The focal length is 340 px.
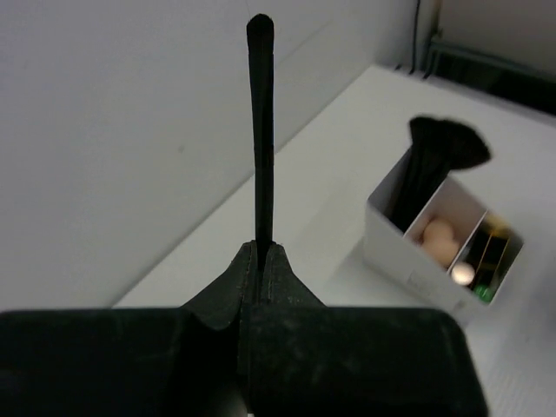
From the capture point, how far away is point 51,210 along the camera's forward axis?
1.128 ft

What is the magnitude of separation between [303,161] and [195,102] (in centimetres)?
20.9

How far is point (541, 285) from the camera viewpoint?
0.394 meters

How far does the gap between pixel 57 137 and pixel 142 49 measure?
11.5 cm

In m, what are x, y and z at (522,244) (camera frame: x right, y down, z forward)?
(0.254, 0.037, 0.354)

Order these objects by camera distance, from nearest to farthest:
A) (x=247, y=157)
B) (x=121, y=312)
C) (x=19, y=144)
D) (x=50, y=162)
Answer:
(x=121, y=312) < (x=19, y=144) < (x=50, y=162) < (x=247, y=157)

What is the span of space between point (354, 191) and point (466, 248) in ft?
0.598

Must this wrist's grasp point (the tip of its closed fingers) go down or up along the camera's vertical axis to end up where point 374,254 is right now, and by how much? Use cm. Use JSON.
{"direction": "down", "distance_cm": 3.7}

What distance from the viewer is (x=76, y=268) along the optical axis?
399mm

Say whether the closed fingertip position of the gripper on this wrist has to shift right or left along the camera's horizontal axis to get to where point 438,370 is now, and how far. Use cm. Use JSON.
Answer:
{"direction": "right", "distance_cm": 2.1}

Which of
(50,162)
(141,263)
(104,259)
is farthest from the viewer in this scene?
(141,263)

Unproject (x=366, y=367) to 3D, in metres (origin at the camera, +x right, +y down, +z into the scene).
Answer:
(0.008, 0.014, 0.031)

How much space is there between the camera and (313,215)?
1.624 feet

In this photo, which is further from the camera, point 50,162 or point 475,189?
point 475,189

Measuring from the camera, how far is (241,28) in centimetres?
40.0

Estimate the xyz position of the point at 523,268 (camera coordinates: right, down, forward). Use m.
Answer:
(0.293, 0.073, 0.407)

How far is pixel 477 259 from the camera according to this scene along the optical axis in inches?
14.04

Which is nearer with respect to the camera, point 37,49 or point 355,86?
point 37,49

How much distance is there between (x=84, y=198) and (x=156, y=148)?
95 mm

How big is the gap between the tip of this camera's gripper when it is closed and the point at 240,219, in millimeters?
364

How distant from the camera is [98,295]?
1.457 ft

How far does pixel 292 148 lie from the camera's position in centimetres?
57.3

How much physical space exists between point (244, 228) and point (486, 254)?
0.308m

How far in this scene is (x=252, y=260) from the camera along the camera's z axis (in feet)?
0.400

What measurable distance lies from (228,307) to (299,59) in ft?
1.602

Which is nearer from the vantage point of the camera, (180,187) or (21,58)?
(21,58)

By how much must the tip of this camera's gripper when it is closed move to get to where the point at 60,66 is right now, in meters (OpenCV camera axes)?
(-0.181, -0.140, 0.137)
